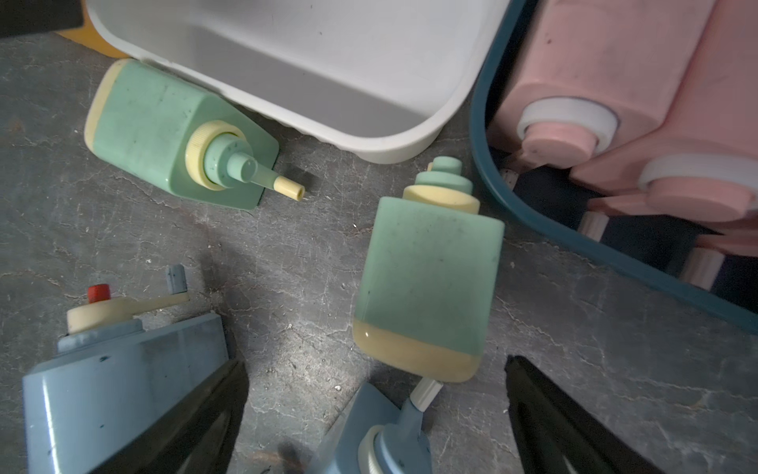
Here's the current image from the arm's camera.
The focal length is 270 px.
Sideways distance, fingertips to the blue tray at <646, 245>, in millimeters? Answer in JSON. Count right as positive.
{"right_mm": 163}
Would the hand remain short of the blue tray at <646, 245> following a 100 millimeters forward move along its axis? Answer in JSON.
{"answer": false}
